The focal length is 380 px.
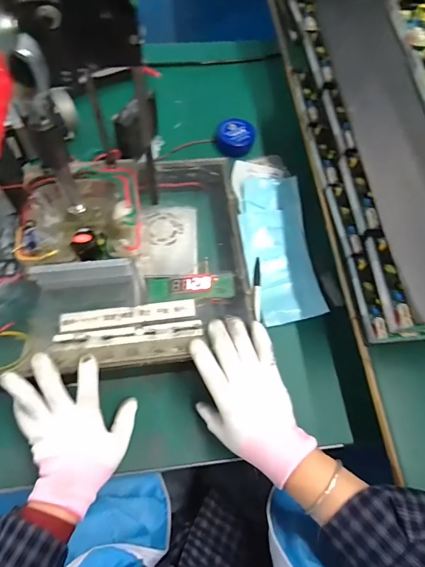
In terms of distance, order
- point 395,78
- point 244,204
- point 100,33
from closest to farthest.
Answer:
1. point 100,33
2. point 395,78
3. point 244,204

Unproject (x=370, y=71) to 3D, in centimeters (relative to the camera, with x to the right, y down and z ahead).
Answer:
(19.9, -26.6, 47.2)

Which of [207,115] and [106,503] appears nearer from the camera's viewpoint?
[106,503]

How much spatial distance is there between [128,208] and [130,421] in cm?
26.2

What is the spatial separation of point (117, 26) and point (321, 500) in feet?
1.522

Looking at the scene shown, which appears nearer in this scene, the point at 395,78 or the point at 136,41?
the point at 136,41

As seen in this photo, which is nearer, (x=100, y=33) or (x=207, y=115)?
(x=100, y=33)

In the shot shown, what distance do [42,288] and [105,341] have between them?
10.1cm

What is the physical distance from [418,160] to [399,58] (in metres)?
0.168

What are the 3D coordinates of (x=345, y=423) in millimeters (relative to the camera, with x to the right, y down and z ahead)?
(174, 184, 491)

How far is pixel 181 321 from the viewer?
1.515 feet

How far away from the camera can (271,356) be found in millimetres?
438

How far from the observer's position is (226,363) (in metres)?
0.434

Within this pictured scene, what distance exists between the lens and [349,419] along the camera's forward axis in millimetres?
514

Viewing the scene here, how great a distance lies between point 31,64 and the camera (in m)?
0.274

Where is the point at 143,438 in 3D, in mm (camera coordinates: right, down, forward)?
(-85, 192, 466)

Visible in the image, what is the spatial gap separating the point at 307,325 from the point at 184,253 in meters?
0.205

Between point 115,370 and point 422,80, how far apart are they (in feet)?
1.662

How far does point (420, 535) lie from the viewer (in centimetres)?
33.1

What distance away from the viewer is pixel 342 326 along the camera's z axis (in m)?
0.533

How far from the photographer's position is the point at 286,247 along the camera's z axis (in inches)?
22.87

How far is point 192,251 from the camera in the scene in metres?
0.524

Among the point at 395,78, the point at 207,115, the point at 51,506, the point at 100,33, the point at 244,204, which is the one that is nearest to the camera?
the point at 100,33
